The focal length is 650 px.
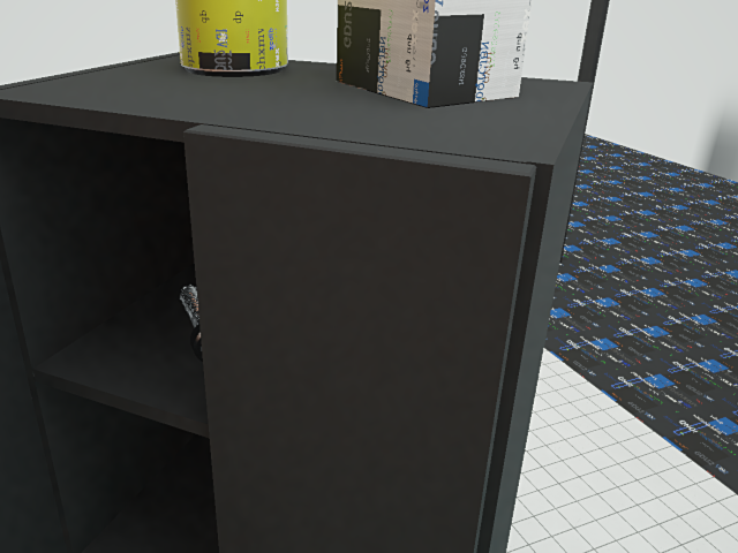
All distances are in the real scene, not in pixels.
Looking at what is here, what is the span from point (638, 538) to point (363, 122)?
2.326 feet

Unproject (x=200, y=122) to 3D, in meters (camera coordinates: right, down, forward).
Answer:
(-0.080, -0.073, 0.303)

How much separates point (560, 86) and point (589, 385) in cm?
77.8

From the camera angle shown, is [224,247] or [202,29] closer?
[224,247]

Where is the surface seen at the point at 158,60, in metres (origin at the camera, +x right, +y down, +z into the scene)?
(-0.159, -0.163, 0.483)

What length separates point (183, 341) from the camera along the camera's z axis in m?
0.466

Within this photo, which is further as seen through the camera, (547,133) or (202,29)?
(202,29)

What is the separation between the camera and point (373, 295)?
28.8 cm

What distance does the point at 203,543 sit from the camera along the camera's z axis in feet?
1.728

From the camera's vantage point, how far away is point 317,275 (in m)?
0.295

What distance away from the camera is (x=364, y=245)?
0.280 m

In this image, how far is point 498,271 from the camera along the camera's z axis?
0.263 metres

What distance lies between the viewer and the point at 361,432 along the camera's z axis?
1.058 ft

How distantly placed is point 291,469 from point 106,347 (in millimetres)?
186

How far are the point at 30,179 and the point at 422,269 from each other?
270 millimetres

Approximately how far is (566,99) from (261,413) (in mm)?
243

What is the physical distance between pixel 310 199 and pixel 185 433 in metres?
0.424

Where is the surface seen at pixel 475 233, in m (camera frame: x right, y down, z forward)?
(0.042, -0.017, 0.260)

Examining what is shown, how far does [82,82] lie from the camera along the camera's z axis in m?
0.392

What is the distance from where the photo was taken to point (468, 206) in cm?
25.6
